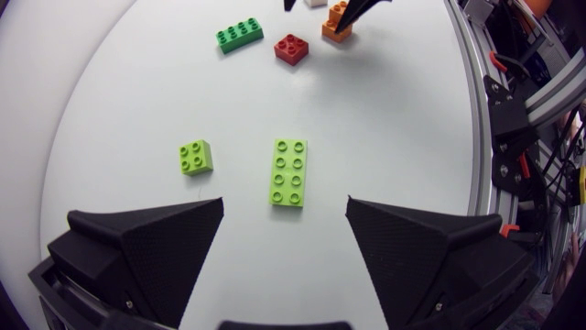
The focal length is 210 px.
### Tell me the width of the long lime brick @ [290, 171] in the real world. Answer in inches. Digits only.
1.2

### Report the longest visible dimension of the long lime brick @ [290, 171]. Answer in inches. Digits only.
2.4

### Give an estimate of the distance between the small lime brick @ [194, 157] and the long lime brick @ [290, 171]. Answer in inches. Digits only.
4.0

